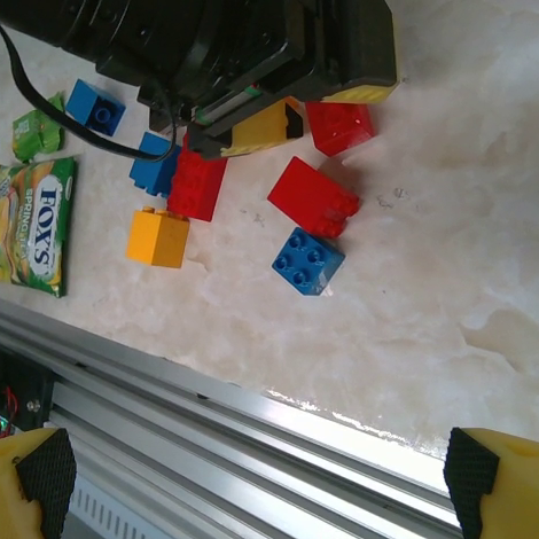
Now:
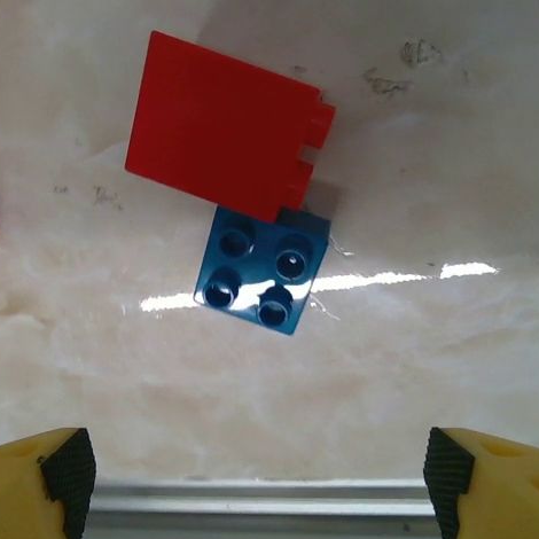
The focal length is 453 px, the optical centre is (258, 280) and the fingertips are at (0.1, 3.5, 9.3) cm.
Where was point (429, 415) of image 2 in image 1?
[364, 383]
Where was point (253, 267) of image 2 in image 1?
[298, 255]
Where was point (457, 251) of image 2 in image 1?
[397, 288]
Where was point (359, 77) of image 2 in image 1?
[374, 197]
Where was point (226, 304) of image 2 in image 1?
[282, 268]
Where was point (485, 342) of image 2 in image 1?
[401, 344]
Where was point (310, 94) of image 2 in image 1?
[351, 195]
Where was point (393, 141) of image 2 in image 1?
[381, 227]
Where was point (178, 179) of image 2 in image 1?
[286, 209]
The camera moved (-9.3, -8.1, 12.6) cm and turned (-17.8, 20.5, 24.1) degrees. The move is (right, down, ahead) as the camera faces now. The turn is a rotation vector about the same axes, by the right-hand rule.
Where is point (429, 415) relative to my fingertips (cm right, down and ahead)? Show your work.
Same point in image 1: (364, 383)
Lens distortion: small
With the camera's turn undone = (364, 383) rotated by (17.8, -20.5, -24.1) degrees = (205, 226)
Shift in x = 205 - 429 = -224 px
Pixels from centre = 205 - 258 = -53 px
Depth = (focal length × move right - pixels from centre × move ahead) / shift = (453 × (-9.3) - (-53) × 12.6) / (-224) = (-4212.9 - (-667.8)) / (-224) = -3545.1 / (-224) = 15.8 cm
Right of the camera = (x - centre x) × depth / focal length = (429 - 258) × 15.8 / 453 = 6.0 cm
Down from the camera = (y - centre y) × depth / focal length = (415 - 280) × 15.8 / 453 = 4.7 cm
Offset = (right, down, depth) - fingertips = (6.0, 4.7, 15.8) - (0.1, 3.5, 9.3) = (5.9, 1.2, 6.5) cm
Is that point where the fingertips would close? no
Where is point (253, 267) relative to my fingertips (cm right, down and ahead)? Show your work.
Same point in image 1: (298, 255)
Lens distortion: small
With the camera's turn undone = (298, 255) rotated by (17.8, -20.5, -24.1) degrees = (85, 126)
Shift in x = 85 - 253 = -168 px
Pixels from centre = 85 - 258 = -173 px
Depth = (focal length × move right - pixels from centre × move ahead) / shift = (453 × (-9.3) - (-173) × 12.6) / (-168) = (-4212.9 - (-2179.8)) / (-168) = -2033.1 / (-168) = 12.1 cm
Right of the camera = (x - centre x) × depth / focal length = (253 - 258) × 12.1 / 453 = -0.1 cm
Down from the camera = (y - centre y) × depth / focal length = (267 - 280) × 12.1 / 453 = -0.3 cm
Offset = (right, down, depth) - fingertips = (-0.1, -0.3, 12.1) - (0.1, 3.5, 9.3) = (-0.2, -3.8, 2.8) cm
Is that point where the fingertips would close? no
